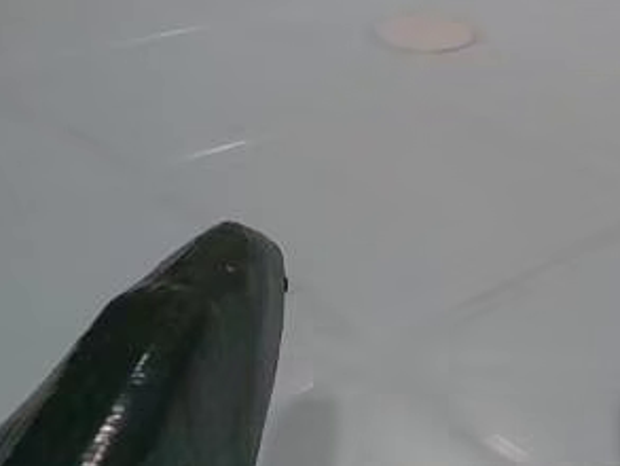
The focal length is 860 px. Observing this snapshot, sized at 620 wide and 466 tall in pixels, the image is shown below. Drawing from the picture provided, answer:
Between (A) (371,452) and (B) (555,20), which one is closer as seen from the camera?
(A) (371,452)

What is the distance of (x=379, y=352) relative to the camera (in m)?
0.211

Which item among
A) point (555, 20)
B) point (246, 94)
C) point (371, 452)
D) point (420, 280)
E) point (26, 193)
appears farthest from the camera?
point (555, 20)

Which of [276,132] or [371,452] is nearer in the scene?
[371,452]

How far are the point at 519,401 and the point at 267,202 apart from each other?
0.111 m

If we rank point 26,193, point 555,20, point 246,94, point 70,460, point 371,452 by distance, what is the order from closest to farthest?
1. point 70,460
2. point 371,452
3. point 26,193
4. point 246,94
5. point 555,20

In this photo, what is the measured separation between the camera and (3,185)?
0.944ft

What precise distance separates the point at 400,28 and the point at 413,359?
0.764 feet

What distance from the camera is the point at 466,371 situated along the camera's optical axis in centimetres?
20.3

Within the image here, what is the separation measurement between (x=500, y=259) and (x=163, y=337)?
7.12 inches

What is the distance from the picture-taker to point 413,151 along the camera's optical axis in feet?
0.982

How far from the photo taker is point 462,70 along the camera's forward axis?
360 mm

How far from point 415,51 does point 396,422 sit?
224 millimetres

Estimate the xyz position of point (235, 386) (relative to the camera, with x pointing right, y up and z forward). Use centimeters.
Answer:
(-0.7, -1.5, 8.5)

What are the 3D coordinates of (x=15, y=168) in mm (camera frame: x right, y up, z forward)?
(-94, 21, 297)

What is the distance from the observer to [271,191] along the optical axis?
0.278 m

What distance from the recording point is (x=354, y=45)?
38.5 cm

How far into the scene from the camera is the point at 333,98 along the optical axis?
1.107ft

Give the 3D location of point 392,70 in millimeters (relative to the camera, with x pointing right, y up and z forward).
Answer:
(34, 68, 361)

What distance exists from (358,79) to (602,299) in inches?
6.44

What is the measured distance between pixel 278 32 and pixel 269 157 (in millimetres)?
121

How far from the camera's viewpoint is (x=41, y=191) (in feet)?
0.928

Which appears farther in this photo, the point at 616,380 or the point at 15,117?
the point at 15,117
